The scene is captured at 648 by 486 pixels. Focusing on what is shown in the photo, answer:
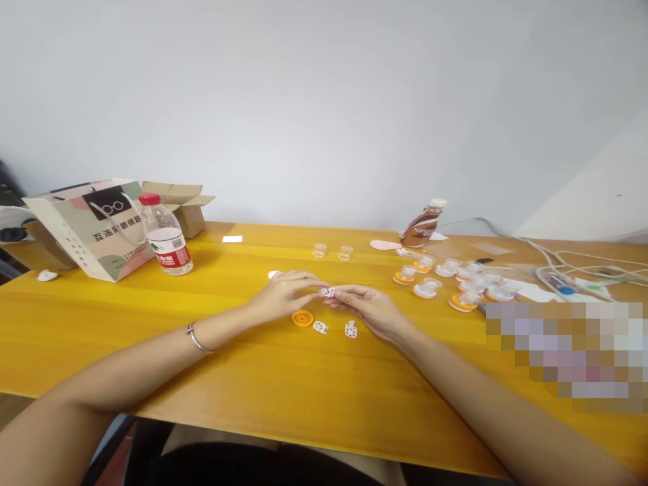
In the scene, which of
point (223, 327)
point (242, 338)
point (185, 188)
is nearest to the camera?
point (223, 327)

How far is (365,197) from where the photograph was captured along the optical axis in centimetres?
134.2

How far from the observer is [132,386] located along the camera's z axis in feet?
0.58

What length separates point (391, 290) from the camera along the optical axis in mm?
481

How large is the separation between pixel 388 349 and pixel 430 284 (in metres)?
0.18

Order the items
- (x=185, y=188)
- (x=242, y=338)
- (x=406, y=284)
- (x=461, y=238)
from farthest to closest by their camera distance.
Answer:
(x=461, y=238)
(x=185, y=188)
(x=406, y=284)
(x=242, y=338)

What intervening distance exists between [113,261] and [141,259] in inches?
2.45

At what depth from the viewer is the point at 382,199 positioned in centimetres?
136.7

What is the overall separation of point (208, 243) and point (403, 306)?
0.49 metres

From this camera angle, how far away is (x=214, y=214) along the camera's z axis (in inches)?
53.69

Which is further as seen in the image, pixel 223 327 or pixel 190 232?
pixel 190 232

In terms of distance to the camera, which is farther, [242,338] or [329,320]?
[329,320]

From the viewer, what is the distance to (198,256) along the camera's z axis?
0.47 metres

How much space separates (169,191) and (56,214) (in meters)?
0.35

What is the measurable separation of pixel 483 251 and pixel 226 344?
69.1cm

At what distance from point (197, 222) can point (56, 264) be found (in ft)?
1.12

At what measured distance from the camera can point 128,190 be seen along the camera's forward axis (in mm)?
332

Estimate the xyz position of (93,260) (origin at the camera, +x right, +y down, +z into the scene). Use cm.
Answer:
(-42.4, 4.4, 29.9)

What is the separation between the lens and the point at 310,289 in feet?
1.10

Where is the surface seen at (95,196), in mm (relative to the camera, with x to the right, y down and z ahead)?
(-376, -104, 269)

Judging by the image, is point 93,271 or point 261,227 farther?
point 261,227

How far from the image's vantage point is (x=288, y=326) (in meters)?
0.34

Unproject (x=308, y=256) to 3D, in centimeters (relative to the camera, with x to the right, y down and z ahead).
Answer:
(-4.2, 4.4, 54.6)
